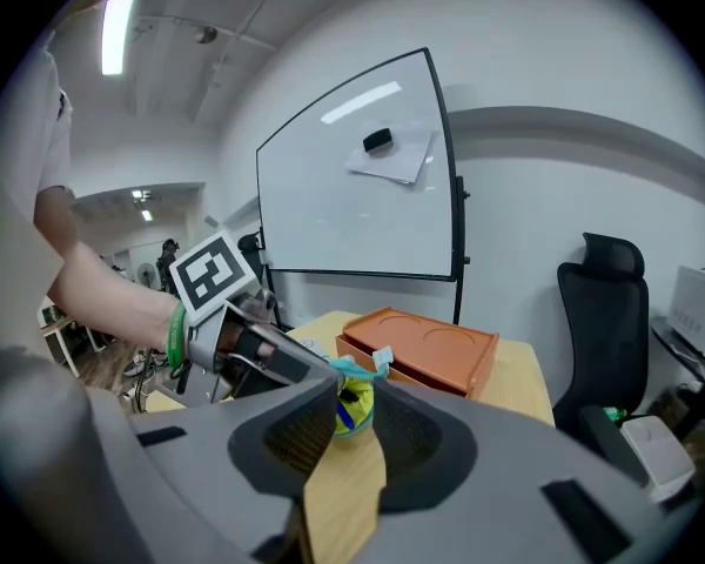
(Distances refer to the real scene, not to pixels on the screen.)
A straight line from pixel x=420, y=215 to pixel x=409, y=239 would be 3.4 inches long.
Of pixel x=235, y=388 and pixel x=409, y=239, the one farther from the camera is pixel x=409, y=239.
The nearer to the camera, of pixel x=491, y=375 and pixel x=490, y=233, is pixel x=491, y=375.
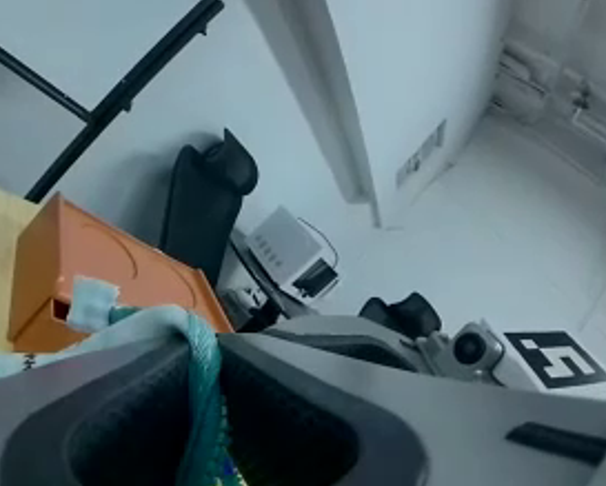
A straight line from pixel x=442, y=276 to pixel x=487, y=78 would be 62.6 inches long.
Of pixel x=238, y=358 and pixel x=487, y=78, the one farther from the camera is pixel x=487, y=78.
The nearer to the camera, of pixel x=362, y=83 and pixel x=247, y=9, is pixel x=247, y=9.
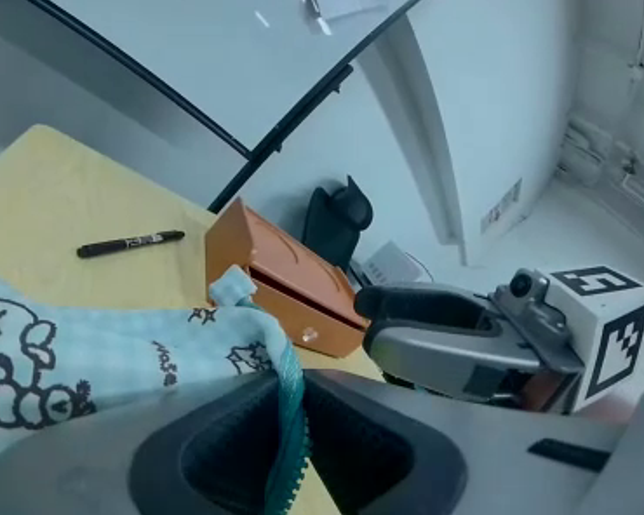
A straight line from pixel x=105, y=89 to pixel x=49, y=234 would be 25.4 inches long.
Of pixel x=402, y=355 and pixel x=389, y=70, the one farther from the camera is pixel x=389, y=70.
The nearer to the camera, of pixel x=105, y=89 and pixel x=49, y=234, is pixel x=49, y=234.
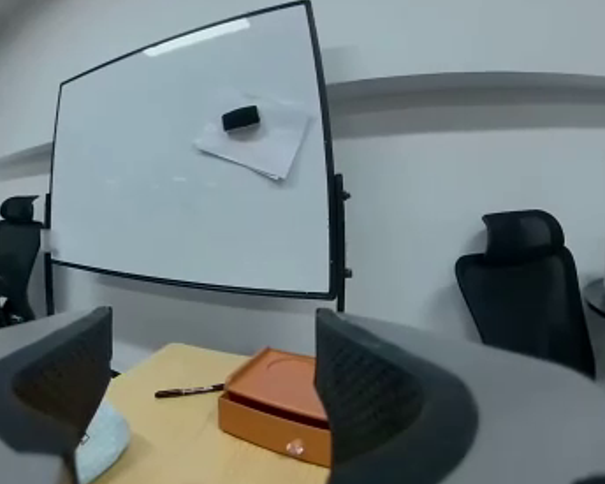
A straight line from pixel x=287, y=25 to pixel x=224, y=321 would be 43.6 inches long.
Of pixel x=287, y=25 and pixel x=167, y=11, the one farther from the camera is pixel x=167, y=11.
The nearer to the camera, of pixel x=324, y=372 and pixel x=224, y=321, is pixel x=324, y=372.
